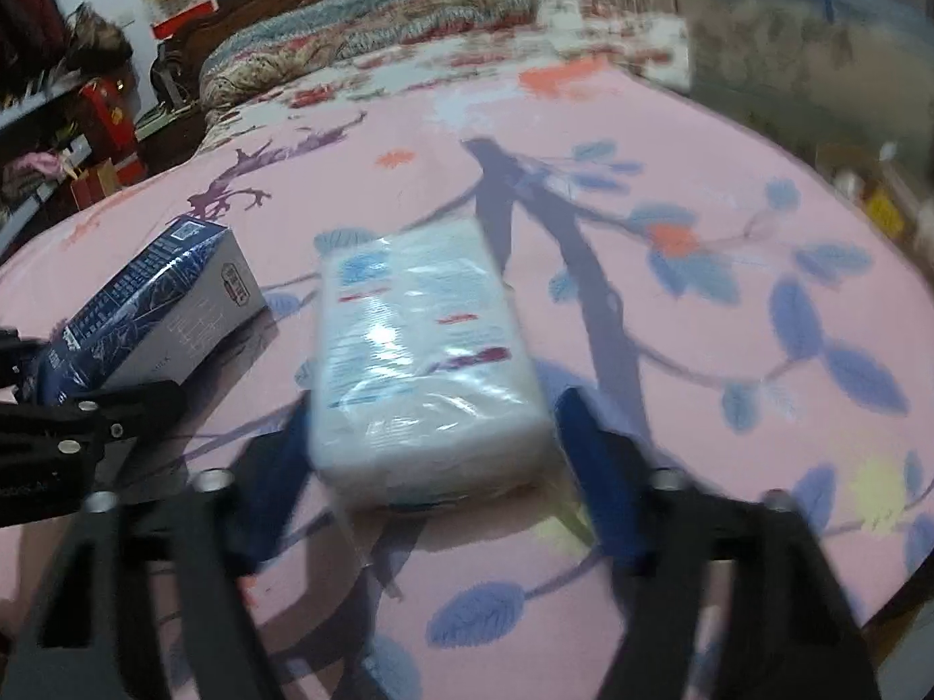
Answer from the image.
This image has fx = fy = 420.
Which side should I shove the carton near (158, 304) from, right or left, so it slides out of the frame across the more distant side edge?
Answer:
left
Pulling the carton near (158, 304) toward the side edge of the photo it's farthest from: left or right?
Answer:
right
